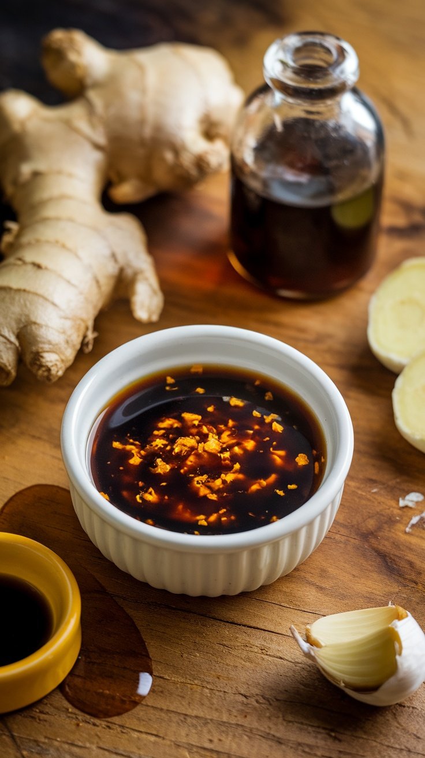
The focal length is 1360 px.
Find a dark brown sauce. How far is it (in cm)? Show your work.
Position in the image: (207, 452)
Opposite edges: (89, 452), (323, 452)
Size in the image = 323 - 89 = 234 px
Physical size ≈ 7.5 cm
Distance from the camera = focal length · physical size / size in the image = 1360 · 7.5 / 234 = 43.6 cm
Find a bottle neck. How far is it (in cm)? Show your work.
Position in the image: (310, 67)
Opposite edges: (263, 67), (357, 66)
Size in the image = √((357 - 263)² + (67 - 66)²) = 94 px
Physical size ≈ 3.4 cm
Distance from the camera = focal length · physical size / size in the image = 1360 · 3.4 / 94 = 49.2 cm
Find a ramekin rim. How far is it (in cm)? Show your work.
Position in the image: (206, 541)
Opposite edges: (60, 442), (349, 459)
Size in the image = √((349 - 60)² + (459 - 442)²) = 289 px
Physical size ≈ 8.7 cm
Distance from the camera = focal length · physical size / size in the image = 1360 · 8.7 / 289 = 40.9 cm
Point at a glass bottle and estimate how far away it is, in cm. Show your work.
Position in the image: (306, 173)
Opposite edges: (299, 298), (315, 32)
Size in the image = √((315 - 299)² + (298 - 32)²) = 266 px
Physical size ≈ 10.0 cm
Distance from the camera = focal length · physical size / size in the image = 1360 · 10.0 / 266 = 51.1 cm
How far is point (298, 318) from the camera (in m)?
0.53
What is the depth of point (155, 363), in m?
0.47
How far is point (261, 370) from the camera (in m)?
0.47
